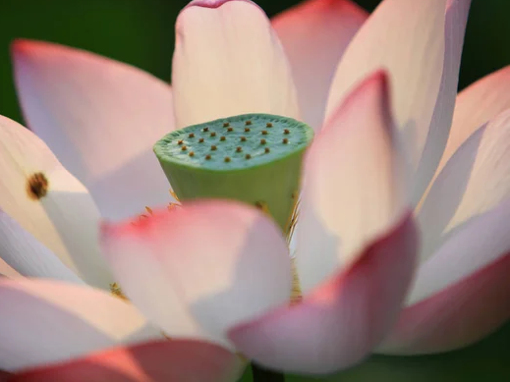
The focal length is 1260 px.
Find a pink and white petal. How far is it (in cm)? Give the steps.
Pixel: (350, 183)
Edge pixels: (312, 287), (383, 73)
Size in the image = √((383 - 312)² + (287 - 73)²) = 225 px
Physical size ≈ 5.2 cm
Distance from the camera = focal length · physical size / size in the image = 1260 · 5.2 / 225 = 29.1 cm
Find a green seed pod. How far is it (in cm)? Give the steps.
Pixel: (239, 161)
Edge pixels: (158, 159), (300, 163)
Size in the image = √((300 - 158)² + (163 - 159)²) = 142 px
Physical size ≈ 3.7 cm
Distance from the camera = focal length · physical size / size in the image = 1260 · 3.7 / 142 = 32.8 cm
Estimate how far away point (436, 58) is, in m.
0.330
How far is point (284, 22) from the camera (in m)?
0.411
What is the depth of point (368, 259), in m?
0.258
